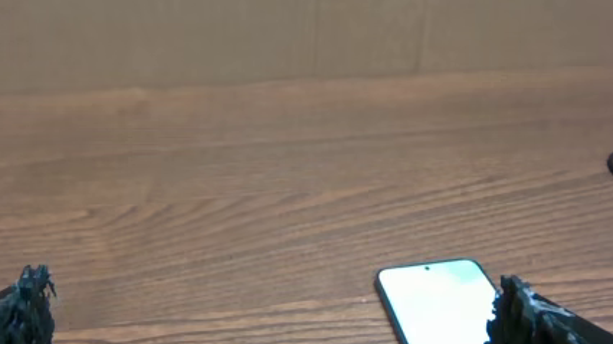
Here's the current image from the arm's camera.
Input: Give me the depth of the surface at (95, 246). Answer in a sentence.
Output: The z-distance from the camera to the surface at (95, 246) is 0.349m.
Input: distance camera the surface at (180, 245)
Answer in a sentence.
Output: The camera sees the surface at (180, 245) at a depth of 0.355m.
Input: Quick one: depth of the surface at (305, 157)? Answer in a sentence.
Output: The surface at (305, 157) is at a depth of 0.467m.
